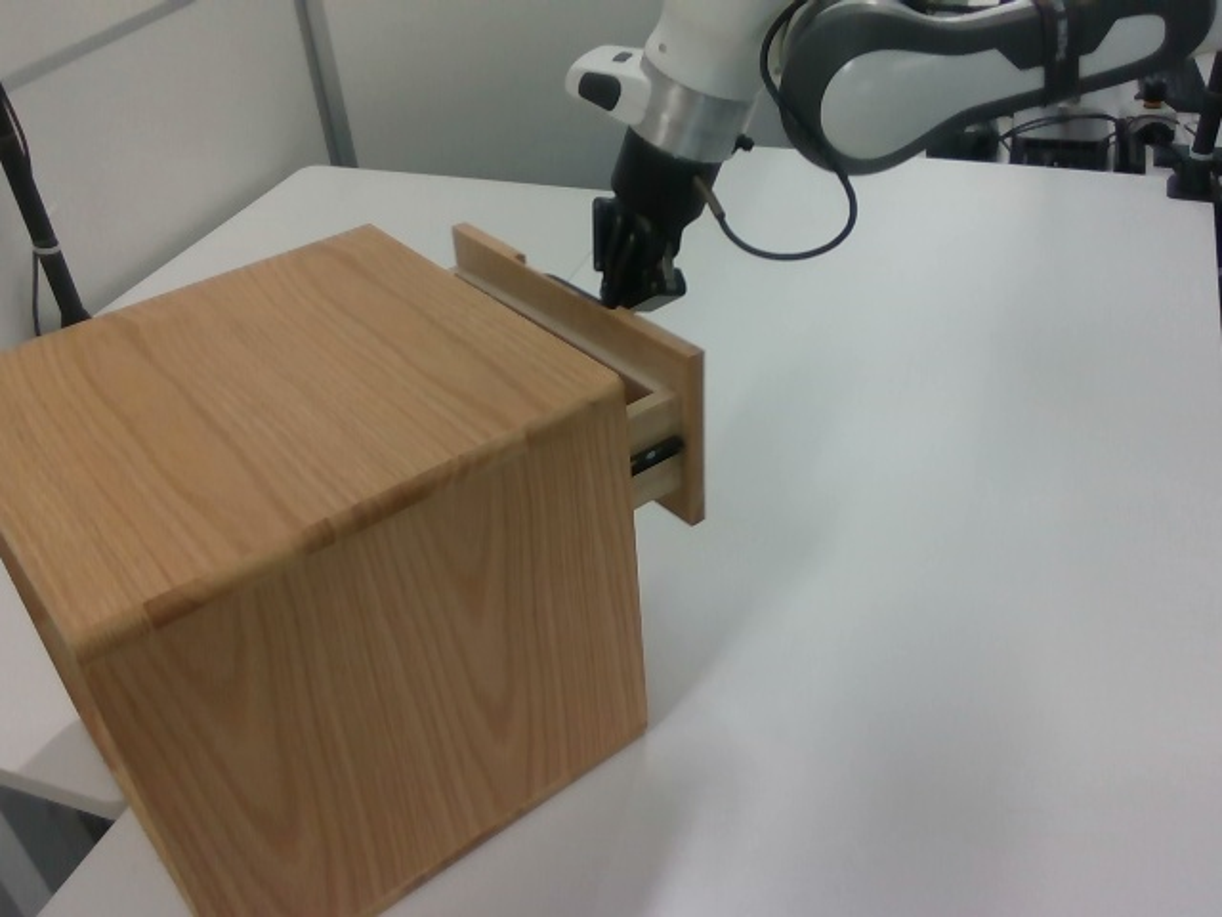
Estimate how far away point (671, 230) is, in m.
0.861
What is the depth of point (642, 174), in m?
0.837
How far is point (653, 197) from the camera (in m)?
0.843
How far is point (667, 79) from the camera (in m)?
0.788
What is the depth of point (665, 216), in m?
0.852
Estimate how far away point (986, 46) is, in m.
0.688
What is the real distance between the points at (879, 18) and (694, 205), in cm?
20.4
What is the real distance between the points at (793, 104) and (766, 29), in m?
0.077
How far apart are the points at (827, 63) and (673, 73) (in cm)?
12.8
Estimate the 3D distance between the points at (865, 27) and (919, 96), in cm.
5.2
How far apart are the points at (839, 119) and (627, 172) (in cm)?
19.2
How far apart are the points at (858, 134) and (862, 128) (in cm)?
0.4
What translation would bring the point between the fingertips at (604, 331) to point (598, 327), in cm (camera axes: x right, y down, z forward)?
-0.5, -0.2, -1.4
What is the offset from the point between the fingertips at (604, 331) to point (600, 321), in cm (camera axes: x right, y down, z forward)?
-0.3, -0.6, -1.7
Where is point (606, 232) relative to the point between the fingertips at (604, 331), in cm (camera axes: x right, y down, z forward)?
0.2, -7.7, -2.5
